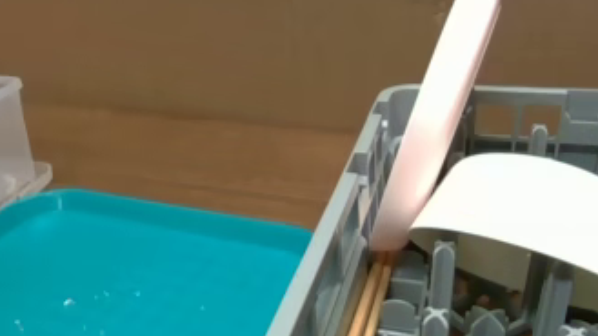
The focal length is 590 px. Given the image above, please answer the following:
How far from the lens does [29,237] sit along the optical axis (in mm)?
482

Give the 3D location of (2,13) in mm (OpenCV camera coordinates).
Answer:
(-399, -207, 795)

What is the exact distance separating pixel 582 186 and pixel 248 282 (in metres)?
0.227

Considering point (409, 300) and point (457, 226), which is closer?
point (457, 226)

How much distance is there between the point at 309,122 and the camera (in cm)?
67.2

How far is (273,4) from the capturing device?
0.632 m

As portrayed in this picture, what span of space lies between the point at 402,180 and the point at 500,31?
0.319m

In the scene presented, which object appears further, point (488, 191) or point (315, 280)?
point (488, 191)

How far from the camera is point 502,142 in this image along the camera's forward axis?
46.5 cm

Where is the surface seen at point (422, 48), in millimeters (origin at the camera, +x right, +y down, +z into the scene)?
(121, -116, 592)

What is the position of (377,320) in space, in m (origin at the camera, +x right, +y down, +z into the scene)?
(0.046, 0.090, 0.342)

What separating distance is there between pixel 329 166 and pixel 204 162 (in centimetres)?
13.0

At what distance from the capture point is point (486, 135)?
0.468m

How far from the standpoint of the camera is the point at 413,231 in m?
0.304

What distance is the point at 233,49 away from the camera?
0.674 meters

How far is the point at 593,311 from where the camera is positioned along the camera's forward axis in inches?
13.35

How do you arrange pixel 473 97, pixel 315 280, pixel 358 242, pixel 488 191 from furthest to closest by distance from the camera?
1. pixel 473 97
2. pixel 358 242
3. pixel 488 191
4. pixel 315 280

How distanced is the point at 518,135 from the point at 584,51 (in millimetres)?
147

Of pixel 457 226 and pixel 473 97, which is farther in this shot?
pixel 473 97

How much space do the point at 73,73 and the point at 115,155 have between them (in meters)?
0.215

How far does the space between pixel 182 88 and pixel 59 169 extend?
7.35 inches

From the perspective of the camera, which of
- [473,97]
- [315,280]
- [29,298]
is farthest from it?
[473,97]

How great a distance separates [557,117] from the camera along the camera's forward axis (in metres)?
0.455
